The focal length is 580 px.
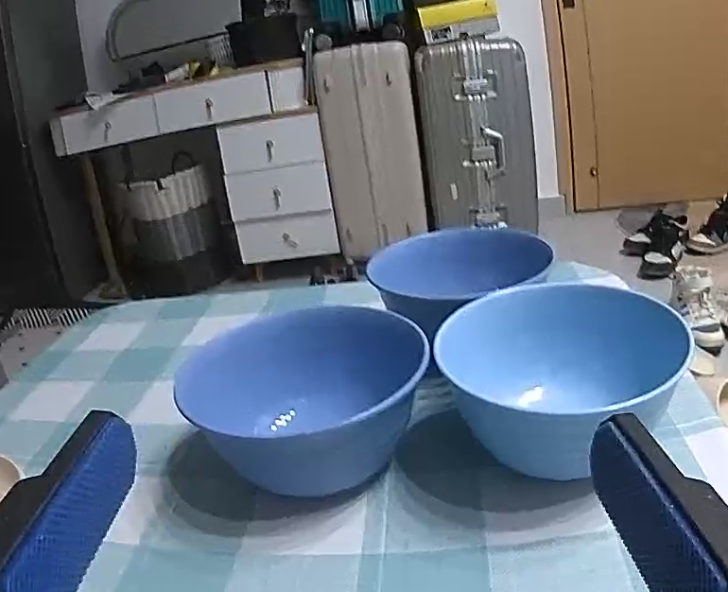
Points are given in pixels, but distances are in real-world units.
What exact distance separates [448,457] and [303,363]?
13.1 cm

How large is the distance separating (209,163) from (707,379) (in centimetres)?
190.2

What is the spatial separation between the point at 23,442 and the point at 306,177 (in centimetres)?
147.2

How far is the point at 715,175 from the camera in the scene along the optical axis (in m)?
2.17

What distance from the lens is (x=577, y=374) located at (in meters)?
0.41

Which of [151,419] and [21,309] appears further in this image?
[21,309]

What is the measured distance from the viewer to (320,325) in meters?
0.44

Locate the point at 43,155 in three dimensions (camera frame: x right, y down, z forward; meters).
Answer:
(-1.209, -0.512, 1.898)

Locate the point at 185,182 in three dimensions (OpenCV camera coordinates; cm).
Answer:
(-61.7, -38.6, 191.6)

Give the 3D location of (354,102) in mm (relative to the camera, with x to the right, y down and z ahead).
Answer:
(-30, -590, 1711)

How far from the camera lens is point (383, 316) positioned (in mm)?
418

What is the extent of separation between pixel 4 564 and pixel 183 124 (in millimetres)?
1900

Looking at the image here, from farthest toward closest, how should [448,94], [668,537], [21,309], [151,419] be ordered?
[21,309]
[448,94]
[151,419]
[668,537]

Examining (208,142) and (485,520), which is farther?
(208,142)

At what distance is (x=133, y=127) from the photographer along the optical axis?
179.6cm

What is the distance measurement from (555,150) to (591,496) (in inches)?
82.51

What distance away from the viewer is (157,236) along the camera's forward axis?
1944mm

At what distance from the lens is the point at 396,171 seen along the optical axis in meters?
1.79

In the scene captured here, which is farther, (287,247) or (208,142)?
(208,142)

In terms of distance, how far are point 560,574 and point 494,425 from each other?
0.10 m

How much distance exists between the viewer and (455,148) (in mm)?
1731

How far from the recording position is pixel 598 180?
7.323 ft

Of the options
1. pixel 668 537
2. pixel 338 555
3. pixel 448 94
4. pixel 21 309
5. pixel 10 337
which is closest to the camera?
pixel 668 537
